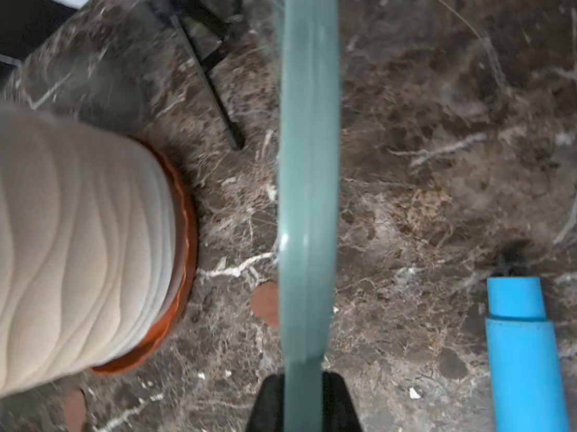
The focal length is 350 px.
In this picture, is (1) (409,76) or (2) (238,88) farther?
(2) (238,88)

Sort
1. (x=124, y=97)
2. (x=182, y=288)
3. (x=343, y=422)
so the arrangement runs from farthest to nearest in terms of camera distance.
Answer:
(x=124, y=97), (x=182, y=288), (x=343, y=422)

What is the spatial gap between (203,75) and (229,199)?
0.111 metres

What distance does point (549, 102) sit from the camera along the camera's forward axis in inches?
7.71

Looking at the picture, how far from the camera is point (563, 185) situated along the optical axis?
0.191 m

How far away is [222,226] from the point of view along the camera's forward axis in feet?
1.027

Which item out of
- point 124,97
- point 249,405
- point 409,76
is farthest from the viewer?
point 124,97

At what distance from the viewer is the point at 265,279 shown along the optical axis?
28.7cm

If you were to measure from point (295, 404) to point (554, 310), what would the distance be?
19.0 centimetres

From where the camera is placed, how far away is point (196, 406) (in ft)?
1.031

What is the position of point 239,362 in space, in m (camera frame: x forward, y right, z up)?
(0.294, -0.039, -0.110)

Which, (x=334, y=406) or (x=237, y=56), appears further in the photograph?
(x=237, y=56)

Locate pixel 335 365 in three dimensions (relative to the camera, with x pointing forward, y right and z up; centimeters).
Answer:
(25.3, 3.4, -9.8)

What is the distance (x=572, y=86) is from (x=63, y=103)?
54.0 centimetres

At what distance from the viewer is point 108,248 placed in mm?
245

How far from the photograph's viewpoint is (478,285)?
0.210m

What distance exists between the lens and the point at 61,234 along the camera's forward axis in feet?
0.718

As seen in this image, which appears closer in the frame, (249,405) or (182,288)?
(249,405)

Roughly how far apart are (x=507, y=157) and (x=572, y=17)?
8.4 centimetres

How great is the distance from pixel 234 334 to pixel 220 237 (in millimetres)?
77

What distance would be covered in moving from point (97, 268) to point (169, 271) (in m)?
0.062

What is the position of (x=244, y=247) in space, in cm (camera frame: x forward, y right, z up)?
(30.0, -3.7, -2.4)

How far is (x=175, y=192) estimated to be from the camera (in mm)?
310
